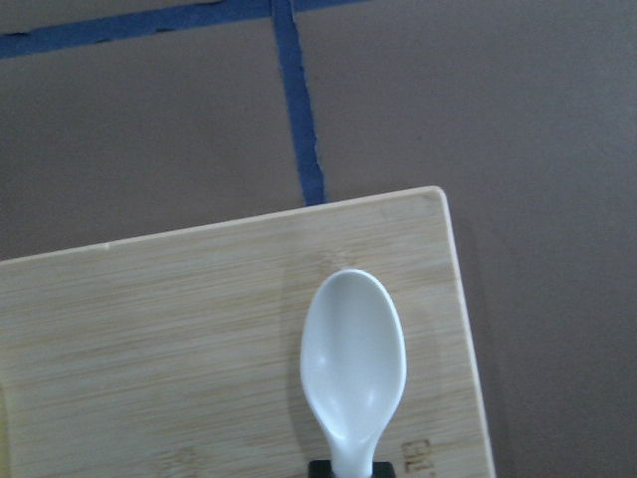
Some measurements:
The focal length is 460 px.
As seen in the photo, which lies farther from the camera: the surface at [495, 186] or the surface at [257, 398]?
=> The surface at [495, 186].
Would you say the surface at [548, 143] sits under 10 centimeters away from the camera?
=> Nope.
The surface at [548, 143] and the surface at [263, 449]: distance in cm?
=> 15.8 centimeters.
In this photo, does the surface at [69, 112] lie less than 31 centimeters from the point the shot was taken from?
=> Yep.
Need to know the nearer one: the surface at [433, 178] or the surface at [263, 449].
=> The surface at [263, 449].
At what distance from the camera does the surface at [138, 67] appear in cm?
=> 17.9 centimeters.
